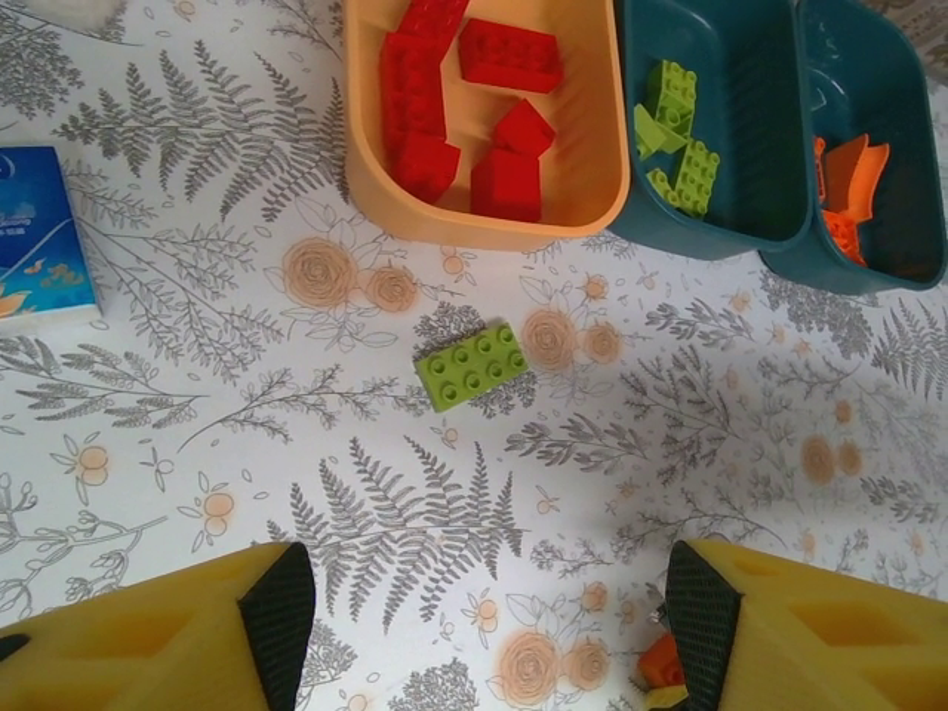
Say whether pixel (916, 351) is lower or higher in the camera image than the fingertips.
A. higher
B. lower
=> A
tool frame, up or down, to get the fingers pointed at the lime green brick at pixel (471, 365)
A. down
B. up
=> A
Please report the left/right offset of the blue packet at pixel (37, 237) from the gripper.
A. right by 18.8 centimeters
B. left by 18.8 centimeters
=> B
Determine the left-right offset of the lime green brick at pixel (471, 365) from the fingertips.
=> Left by 0.7 centimeters.
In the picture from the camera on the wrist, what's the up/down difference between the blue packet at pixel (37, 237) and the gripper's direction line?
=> Up by 1.2 centimeters.
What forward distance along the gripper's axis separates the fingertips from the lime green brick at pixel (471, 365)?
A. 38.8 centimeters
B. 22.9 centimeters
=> B
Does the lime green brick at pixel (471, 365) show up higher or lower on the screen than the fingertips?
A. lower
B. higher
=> B
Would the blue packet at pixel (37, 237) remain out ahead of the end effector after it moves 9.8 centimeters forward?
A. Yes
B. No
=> A
